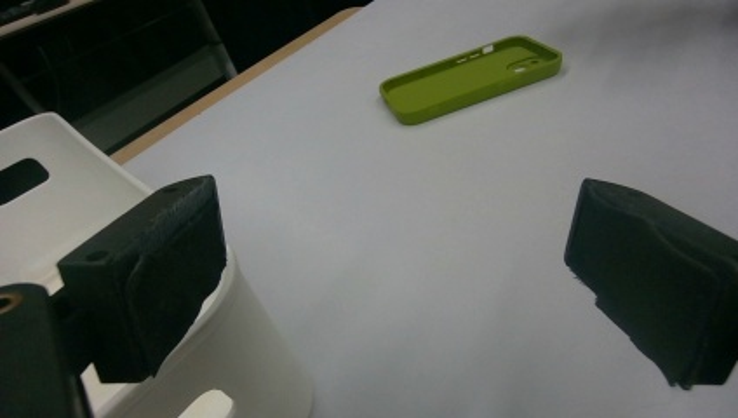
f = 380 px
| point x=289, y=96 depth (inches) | 16.9 |
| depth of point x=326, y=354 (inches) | 7.4 |
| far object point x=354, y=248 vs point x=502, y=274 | point x=354, y=248 |
